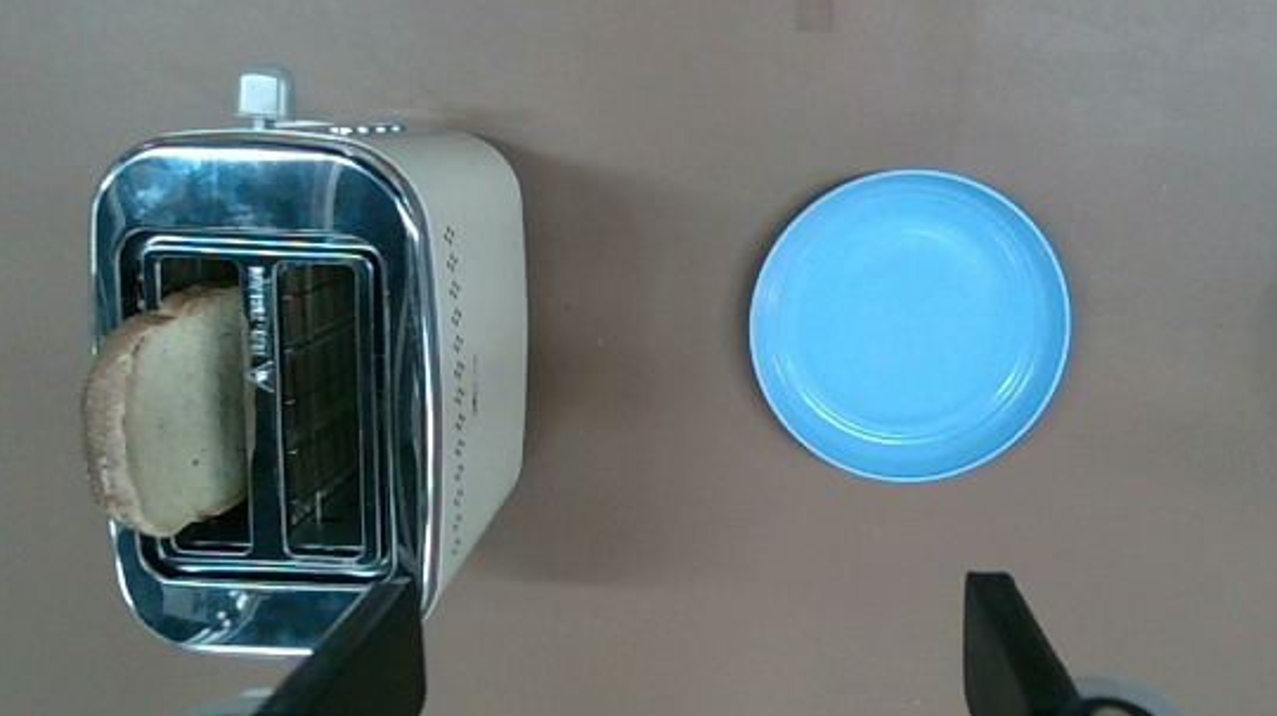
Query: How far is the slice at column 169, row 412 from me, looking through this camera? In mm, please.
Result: 389
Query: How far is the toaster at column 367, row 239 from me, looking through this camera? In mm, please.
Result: 398
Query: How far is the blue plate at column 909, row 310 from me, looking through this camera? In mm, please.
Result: 585
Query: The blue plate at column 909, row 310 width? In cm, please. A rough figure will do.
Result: 20
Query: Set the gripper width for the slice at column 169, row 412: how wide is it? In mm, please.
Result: 74
